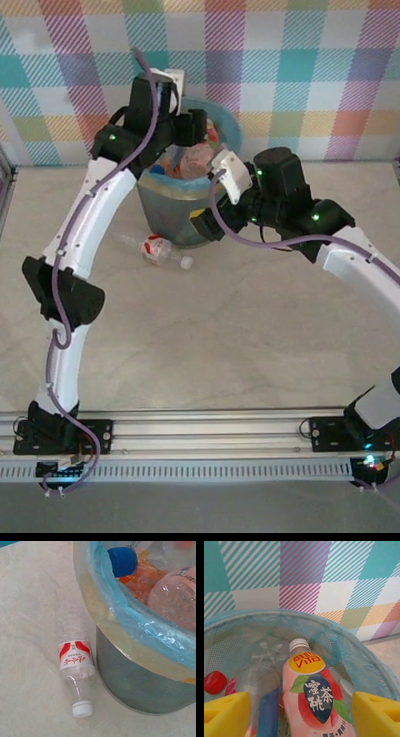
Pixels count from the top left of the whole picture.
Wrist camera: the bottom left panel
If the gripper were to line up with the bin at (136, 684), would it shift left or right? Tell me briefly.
My answer: right.
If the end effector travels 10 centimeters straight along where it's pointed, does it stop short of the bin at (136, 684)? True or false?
True.
